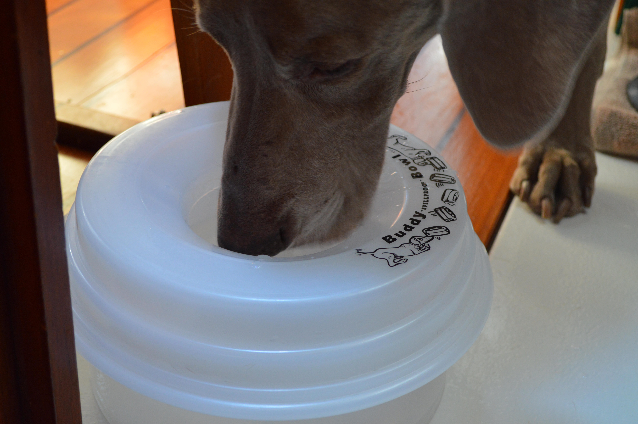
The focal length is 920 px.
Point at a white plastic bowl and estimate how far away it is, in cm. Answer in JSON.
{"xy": [267, 303], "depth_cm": 59.4}
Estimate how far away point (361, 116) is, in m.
0.68
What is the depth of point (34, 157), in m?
0.48
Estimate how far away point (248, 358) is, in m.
0.60
